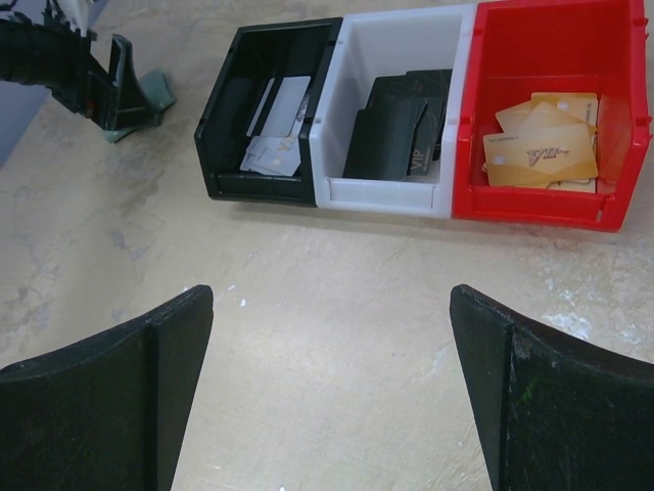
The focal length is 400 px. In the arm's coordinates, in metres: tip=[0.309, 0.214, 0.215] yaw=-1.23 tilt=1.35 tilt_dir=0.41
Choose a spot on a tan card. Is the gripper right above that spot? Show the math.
Tan card: pixel (550, 153)
Where the gripper would land: (409, 372)
Offset right in the image ≈ 0.138 m
Offset up in the image ≈ 0.172 m
Image right, in the arm's axes = (cos(yaw), sin(yaw)) = (cos(-1.23), sin(-1.23)) = (0.334, -0.942)
Image up, in the arm's axes = (-sin(yaw), cos(yaw)) = (0.942, 0.334)
Move = offset right · image right + offset up · image up = 0.138 · (0.334, -0.942) + 0.172 · (0.942, 0.334) = (0.208, -0.073) m
New position = tip + move = (0.309, 0.214) + (0.208, -0.073) = (0.517, 0.141) m
Distance to move = √(0.208² + (-0.073)²) = 0.220 m
Lined up (within 0.02 m)? 0.220 ≥ 0.02, so no
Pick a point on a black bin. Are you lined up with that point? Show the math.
Black bin: pixel (276, 51)
Where the gripper would land: (409, 372)
Offset right in the image ≈ -0.106 m
Offset up in the image ≈ 0.333 m
Image right, in the arm's axes = (cos(yaw), sin(yaw)) = (cos(-1.23), sin(-1.23)) = (0.334, -0.942)
Image up, in the arm's axes = (-sin(yaw), cos(yaw)) = (0.942, 0.334)
Move = offset right · image right + offset up · image up = -0.106 · (0.334, -0.942) + 0.333 · (0.942, 0.334) = (0.278, 0.211) m
New position = tip + move = (0.309, 0.214) + (0.278, 0.211) = (0.587, 0.425) m
Distance to move = √(0.278² + 0.211²) = 0.349 m
Lined up (within 0.02 m)? 0.349 ≥ 0.02, so no
